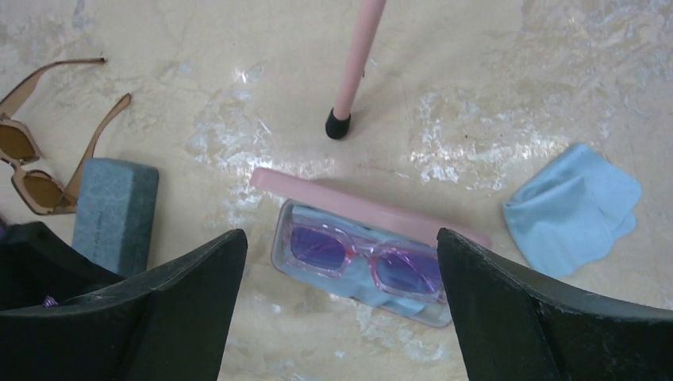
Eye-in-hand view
is the light blue cloth at [568, 214] over 4.4 centimetres wide
Answer yes or no. yes
Give the depth of the light blue cloth at [568, 214] relative to the camera. In centimetres, please. Roughly is fine. Write numbers in words. twenty-five centimetres
